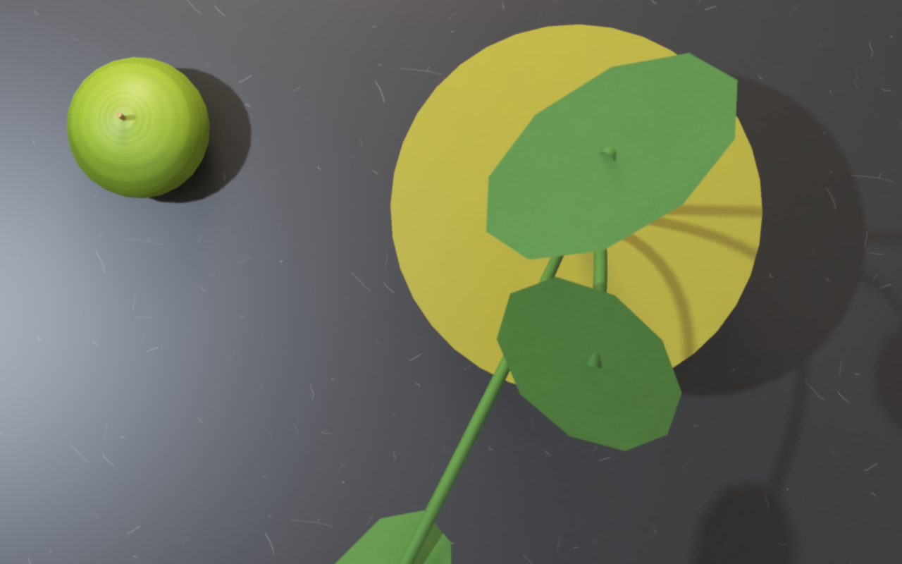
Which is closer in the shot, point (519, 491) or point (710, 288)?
point (710, 288)

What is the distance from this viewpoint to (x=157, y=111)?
0.680 m

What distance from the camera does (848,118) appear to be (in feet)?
2.411

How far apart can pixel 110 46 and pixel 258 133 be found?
0.085 m

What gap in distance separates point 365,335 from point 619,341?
12.98 inches

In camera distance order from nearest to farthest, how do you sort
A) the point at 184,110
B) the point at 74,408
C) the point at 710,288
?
the point at 710,288 → the point at 184,110 → the point at 74,408

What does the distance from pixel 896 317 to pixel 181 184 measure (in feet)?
1.168

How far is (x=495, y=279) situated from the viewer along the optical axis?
599 mm

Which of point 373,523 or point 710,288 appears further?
point 373,523

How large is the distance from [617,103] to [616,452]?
1.309 feet

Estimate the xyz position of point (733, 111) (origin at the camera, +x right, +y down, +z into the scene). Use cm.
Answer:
(6.4, -3.9, 34.0)

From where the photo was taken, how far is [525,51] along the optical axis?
604mm

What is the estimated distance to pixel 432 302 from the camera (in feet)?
1.967

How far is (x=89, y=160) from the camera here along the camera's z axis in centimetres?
68.7

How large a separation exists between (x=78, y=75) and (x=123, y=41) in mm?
28

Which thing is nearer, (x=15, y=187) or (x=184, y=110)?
(x=184, y=110)

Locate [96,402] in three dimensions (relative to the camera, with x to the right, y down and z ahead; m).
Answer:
(-0.174, 0.059, 0.733)

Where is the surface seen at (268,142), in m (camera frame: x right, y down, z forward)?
(-0.090, -0.069, 0.738)

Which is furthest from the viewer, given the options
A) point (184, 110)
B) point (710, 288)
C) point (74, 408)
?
point (74, 408)

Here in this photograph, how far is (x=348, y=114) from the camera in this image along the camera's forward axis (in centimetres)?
73.8

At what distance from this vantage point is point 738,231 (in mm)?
599

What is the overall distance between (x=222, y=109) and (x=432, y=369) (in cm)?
16.5

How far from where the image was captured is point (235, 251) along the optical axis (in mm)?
736
